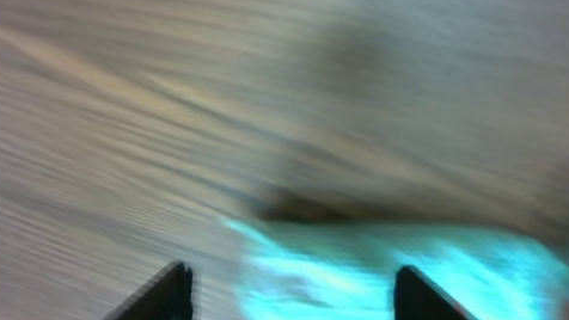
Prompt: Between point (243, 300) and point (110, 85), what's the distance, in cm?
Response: ~11.8 centimetres

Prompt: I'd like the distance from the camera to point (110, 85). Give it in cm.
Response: Estimated at 18.1 centimetres.

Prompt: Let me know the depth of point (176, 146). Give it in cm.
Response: Looks like 18.0 centimetres.

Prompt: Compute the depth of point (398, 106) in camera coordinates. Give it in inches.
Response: Depth: 6.2 inches.

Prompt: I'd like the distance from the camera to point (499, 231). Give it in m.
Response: Somewhere near 0.160 metres.

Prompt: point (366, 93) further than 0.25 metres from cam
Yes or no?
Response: no

